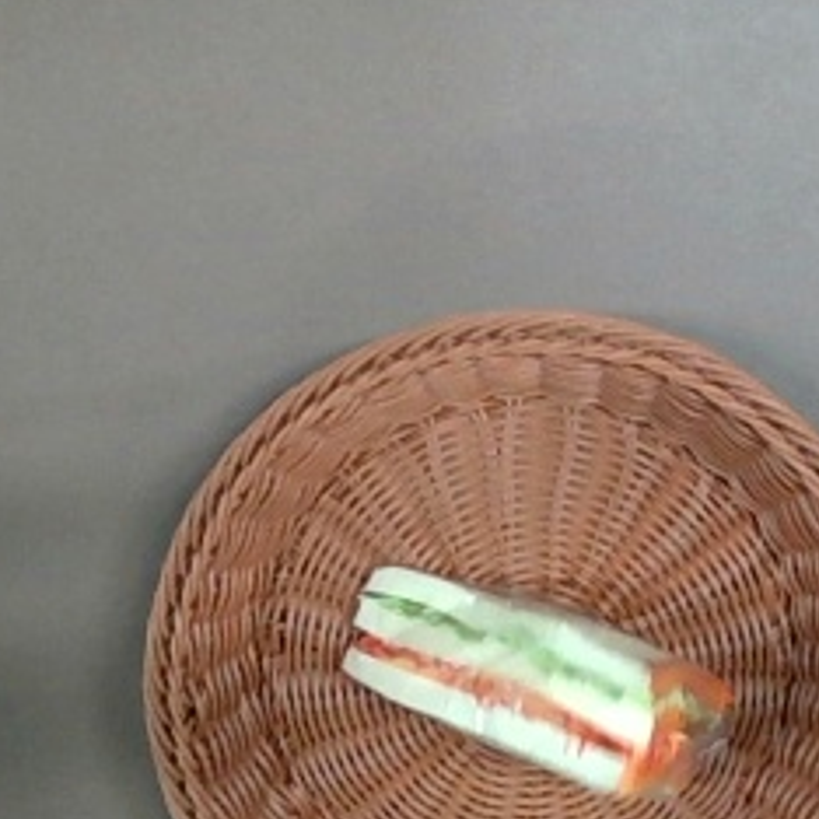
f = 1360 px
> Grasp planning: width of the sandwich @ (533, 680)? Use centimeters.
Probably around 5.4 centimeters.
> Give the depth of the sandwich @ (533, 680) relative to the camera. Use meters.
Somewhere near 0.478 meters.
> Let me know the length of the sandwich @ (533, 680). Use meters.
That's around 0.145 meters.
